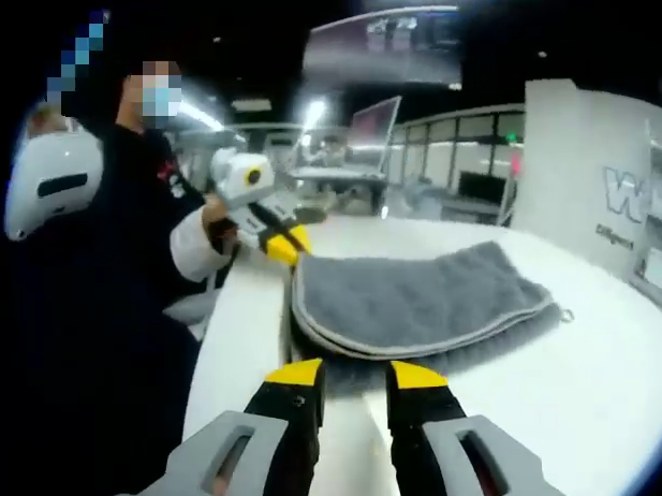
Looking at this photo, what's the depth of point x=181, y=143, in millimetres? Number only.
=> 3927
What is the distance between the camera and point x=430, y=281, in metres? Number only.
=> 0.240
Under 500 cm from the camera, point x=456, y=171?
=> yes
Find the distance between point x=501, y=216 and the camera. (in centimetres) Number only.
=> 218.0
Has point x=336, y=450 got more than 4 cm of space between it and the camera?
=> yes
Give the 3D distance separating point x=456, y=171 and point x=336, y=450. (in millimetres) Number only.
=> 4516
